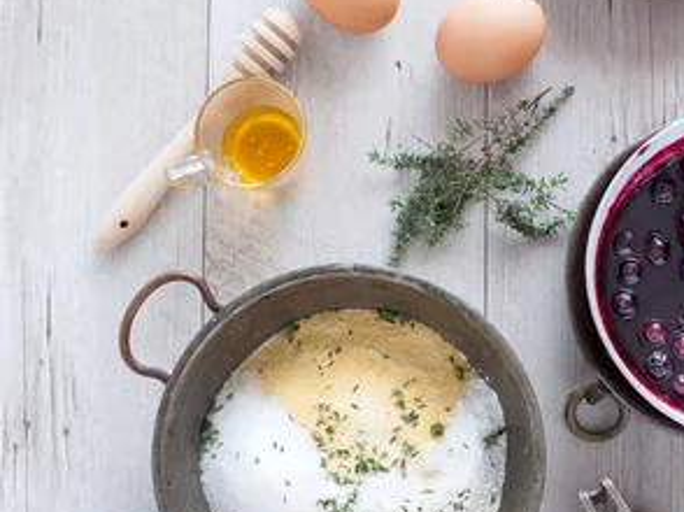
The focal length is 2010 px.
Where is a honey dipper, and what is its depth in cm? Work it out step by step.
Location: (152, 180)
Opposite edges: (96, 252), (289, 12)
Apparent size = sqrt((289 - 96)^2 + (252 - 12)^2) = 308 px
Physical size ≈ 15.9 cm
Distance from the camera = focal length * physical size / apparent size = 2010 * 15.9 / 308 = 103.8 cm
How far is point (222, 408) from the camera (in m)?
0.993
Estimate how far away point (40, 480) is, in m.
1.052
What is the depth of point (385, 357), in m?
0.995
